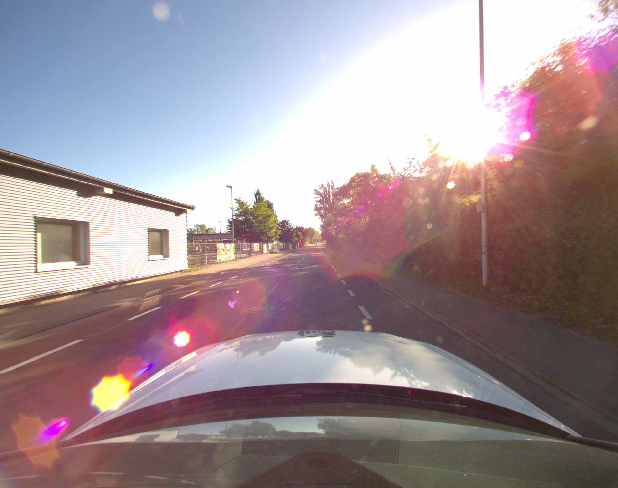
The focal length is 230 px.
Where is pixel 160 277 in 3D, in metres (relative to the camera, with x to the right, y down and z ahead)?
(-7.50, 1.66, 11.35)

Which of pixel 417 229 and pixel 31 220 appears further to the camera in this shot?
pixel 417 229

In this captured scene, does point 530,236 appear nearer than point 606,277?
No

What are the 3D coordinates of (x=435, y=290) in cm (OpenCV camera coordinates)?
(358, 138, 679)

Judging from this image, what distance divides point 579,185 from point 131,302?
1102 centimetres

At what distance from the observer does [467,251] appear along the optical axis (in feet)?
22.2

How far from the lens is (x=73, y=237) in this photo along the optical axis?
302 inches

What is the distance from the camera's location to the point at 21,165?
5.68m

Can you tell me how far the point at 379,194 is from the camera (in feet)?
49.7

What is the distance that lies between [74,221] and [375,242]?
15.2 m

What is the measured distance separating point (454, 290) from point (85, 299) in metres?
11.0

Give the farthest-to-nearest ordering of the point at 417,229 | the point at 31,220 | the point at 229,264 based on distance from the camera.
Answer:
the point at 229,264
the point at 417,229
the point at 31,220

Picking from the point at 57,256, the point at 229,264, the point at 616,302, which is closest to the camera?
the point at 616,302

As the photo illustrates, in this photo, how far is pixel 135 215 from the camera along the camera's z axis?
9.69m

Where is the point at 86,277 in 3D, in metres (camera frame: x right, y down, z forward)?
(-7.40, 1.12, 7.54)

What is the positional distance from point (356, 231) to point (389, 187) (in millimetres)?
7976

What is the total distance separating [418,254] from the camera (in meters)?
9.70

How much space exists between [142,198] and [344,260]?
1423 cm

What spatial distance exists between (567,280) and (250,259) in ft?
72.9

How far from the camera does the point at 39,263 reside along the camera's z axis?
6267 millimetres

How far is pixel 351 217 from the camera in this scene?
24.0 m

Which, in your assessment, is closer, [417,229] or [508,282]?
[508,282]

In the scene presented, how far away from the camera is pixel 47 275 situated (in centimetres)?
647
